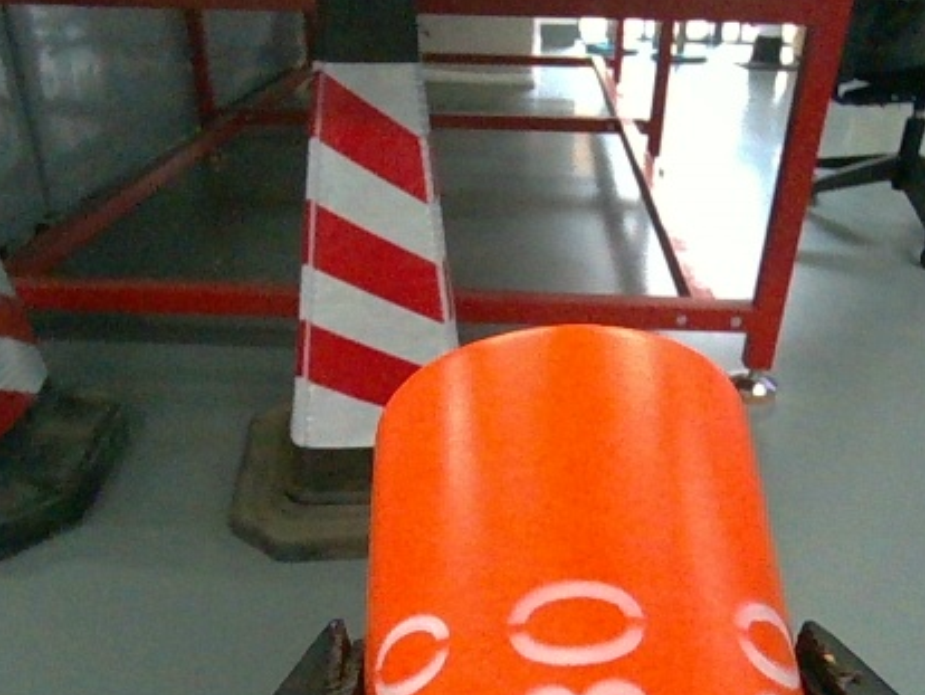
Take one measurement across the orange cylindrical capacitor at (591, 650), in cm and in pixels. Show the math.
Real size ~ 4.1 cm
Edge pixels: (365, 650), (794, 650)
Apparent size = 794 - 365 = 429 px
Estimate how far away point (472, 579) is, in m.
0.08
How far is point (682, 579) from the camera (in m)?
0.08
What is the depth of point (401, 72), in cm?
89.8
